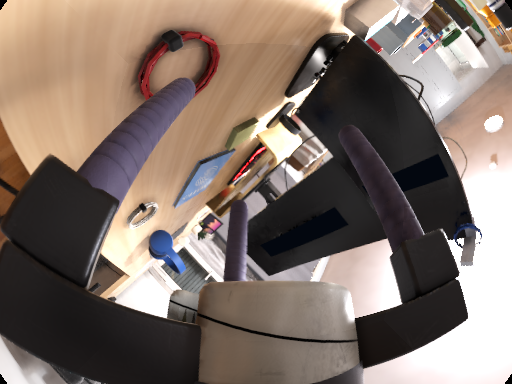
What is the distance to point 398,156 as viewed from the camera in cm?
33.7

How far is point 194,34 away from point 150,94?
0.219ft

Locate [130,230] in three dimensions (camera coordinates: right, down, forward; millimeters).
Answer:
(-319, 98, 401)

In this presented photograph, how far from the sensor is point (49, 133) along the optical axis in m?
0.08

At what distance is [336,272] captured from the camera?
224.1 centimetres

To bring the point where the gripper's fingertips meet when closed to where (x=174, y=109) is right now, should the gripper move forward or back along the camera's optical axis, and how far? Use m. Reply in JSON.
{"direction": "back", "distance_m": 0.064}

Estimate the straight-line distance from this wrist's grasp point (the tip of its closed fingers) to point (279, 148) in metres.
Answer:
0.52

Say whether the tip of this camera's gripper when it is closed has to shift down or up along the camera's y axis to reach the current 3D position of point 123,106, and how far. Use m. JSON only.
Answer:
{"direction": "up", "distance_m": 0.046}

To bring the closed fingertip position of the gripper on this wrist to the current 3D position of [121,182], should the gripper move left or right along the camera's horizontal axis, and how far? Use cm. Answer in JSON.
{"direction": "left", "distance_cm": 3.8}

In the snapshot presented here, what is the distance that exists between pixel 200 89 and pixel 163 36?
0.09 meters

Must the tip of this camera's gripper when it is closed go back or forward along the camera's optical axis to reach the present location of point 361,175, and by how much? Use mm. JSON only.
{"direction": "back", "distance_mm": 43}

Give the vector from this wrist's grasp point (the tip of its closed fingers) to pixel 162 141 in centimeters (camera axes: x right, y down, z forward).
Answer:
(-13.5, -3.7, 10.3)

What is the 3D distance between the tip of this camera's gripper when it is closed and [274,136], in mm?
543

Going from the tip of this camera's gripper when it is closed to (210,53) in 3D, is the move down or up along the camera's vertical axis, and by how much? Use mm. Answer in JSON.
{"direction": "up", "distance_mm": 106}

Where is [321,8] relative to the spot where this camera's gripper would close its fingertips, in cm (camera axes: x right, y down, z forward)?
(9.9, -24.8, 4.4)

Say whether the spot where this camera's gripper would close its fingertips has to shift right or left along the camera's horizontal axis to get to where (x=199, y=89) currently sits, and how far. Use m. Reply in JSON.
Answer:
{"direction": "left", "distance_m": 0.066}

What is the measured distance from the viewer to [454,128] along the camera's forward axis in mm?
1889

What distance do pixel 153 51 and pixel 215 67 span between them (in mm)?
76

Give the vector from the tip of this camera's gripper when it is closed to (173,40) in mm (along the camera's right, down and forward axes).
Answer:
(-64, -79, -37)

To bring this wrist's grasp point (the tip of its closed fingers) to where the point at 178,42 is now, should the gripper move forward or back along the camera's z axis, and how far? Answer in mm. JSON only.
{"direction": "back", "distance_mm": 32}
